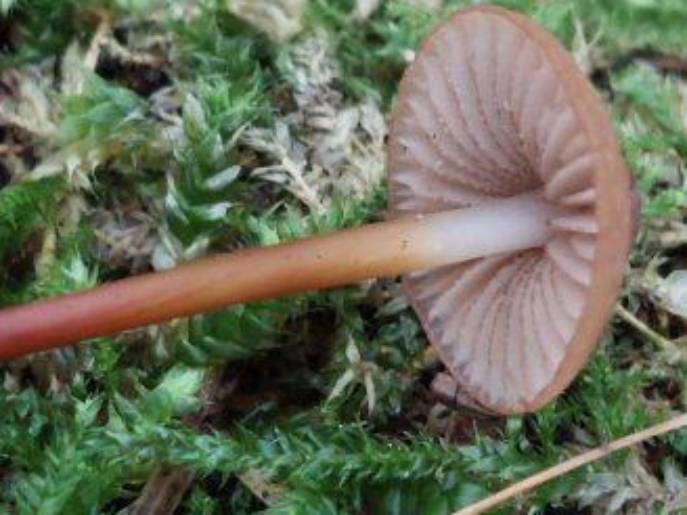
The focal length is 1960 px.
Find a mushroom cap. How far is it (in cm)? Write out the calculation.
Position in the image: (507, 149)
Edges: (486, 7), (537, 405)
Size in pixels = √((537 - 486)² + (405 - 7)²) = 401 px
Actual size ≈ 1.8 cm
Distance = focal length · actual size / size in pixels = 1960 · 1.8 / 401 = 8.8 cm
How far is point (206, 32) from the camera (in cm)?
9.9
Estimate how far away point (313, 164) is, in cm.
9.7
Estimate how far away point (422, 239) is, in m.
0.090
